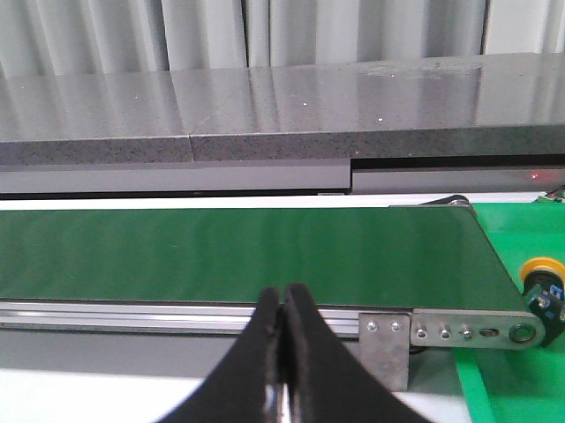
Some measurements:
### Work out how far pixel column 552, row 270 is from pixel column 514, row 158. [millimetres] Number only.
267

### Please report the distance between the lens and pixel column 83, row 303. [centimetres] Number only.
32

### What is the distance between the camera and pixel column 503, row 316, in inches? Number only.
11

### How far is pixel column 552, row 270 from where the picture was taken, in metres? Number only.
0.36

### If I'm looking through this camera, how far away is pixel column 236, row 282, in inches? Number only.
13

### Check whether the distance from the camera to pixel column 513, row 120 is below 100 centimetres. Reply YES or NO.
YES

